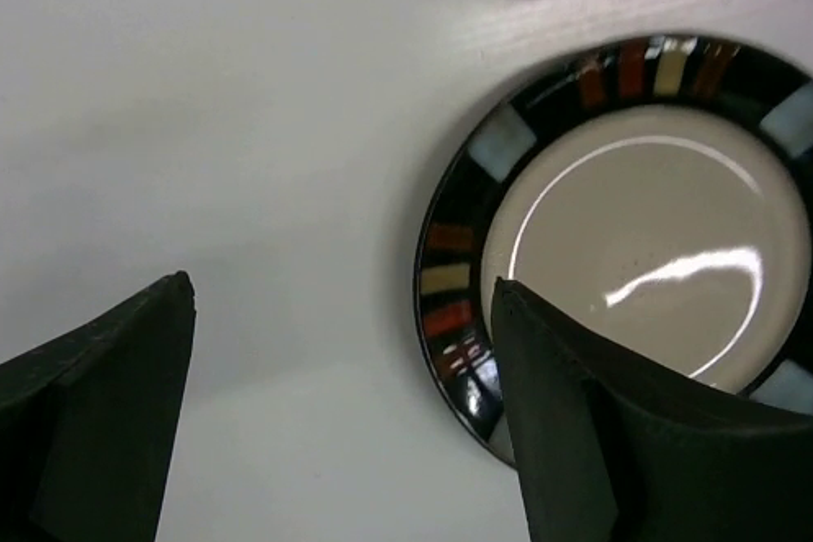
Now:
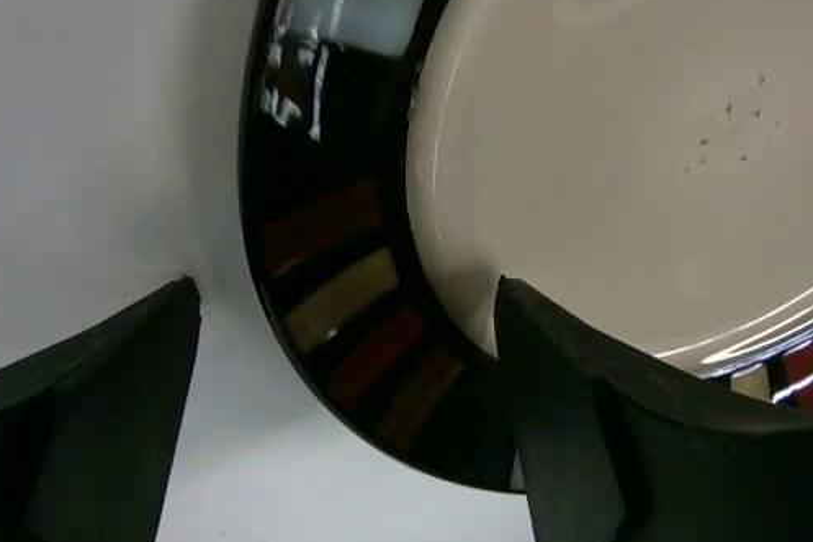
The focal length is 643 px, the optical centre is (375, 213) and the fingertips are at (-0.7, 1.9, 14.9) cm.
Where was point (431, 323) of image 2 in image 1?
[474, 315]
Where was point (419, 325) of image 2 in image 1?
[468, 313]
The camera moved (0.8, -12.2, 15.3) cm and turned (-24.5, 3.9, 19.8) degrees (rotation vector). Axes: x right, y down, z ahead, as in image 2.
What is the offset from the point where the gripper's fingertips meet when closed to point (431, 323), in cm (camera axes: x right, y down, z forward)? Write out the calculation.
Match in image 1: (474, 315)
Lens distortion: small
Corrected for the turn = (474, 315) rotated by (24.5, -3.9, -19.8) degrees = (413, 7)
Parallax in y = 7 - 323 = -316 px
Pixels from centre = 7 - 213 = -206 px
Depth = (focal length × move down - pixels from centre × move ahead) / parallax = (643 × (-12.2) - (-206) × 15.3) / (-316) = (-7844.6 - (-3151.8)) / (-316) = -4692.8 / (-316) = 14.9 cm
Right of the camera = (x - centre x) × depth / focal length = (431 - 375) × 14.9 / 643 = 1.3 cm
Down from the camera = (y - centre y) × depth / focal length = (323 - 213) × 14.9 / 643 = 2.5 cm
From the fingertips = (right, down, depth) - fingertips = (1.3, 2.5, 14.9) - (-0.7, 1.9, 14.9) = (2.0, 0.6, 0.0) cm
If I closed now, would that point be between the fingertips? yes
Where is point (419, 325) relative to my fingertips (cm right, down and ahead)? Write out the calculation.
Match in image 1: (468, 313)
Lens distortion: small
Corrected for the turn = (468, 313) rotated by (24.5, -3.9, -19.8) degrees = (407, 7)
Parallax in y = 7 - 325 = -318 px
Pixels from centre = 7 - 213 = -206 px
Depth = (focal length × move down - pixels from centre × move ahead) / parallax = (643 × (-12.2) - (-206) × 15.3) / (-318) = (-7844.6 - (-3151.8)) / (-318) = -4692.8 / (-318) = 14.8 cm
Right of the camera = (x - centre x) × depth / focal length = (419 - 375) × 14.8 / 643 = 1.0 cm
Down from the camera = (y - centre y) × depth / focal length = (325 - 213) × 14.8 / 643 = 2.6 cm
From the fingertips = (right, down, depth) - fingertips = (1.0, 2.6, 14.8) - (-0.7, 1.9, 14.9) = (1.7, 0.7, -0.1) cm
If I closed now, would that point be between the fingertips? yes
